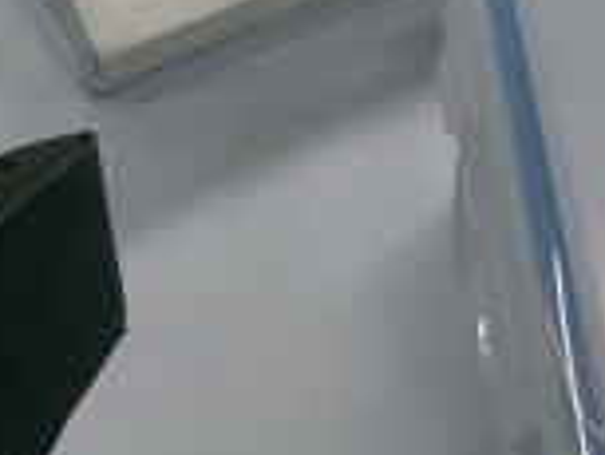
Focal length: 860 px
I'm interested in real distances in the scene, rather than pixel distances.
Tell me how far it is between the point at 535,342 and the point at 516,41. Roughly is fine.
roughly 5 centimetres
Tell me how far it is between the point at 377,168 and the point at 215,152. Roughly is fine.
roughly 4 centimetres
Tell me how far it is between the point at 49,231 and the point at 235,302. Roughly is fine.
roughly 11 centimetres
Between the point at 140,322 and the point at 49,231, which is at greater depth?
the point at 140,322
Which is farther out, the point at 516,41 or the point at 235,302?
the point at 235,302
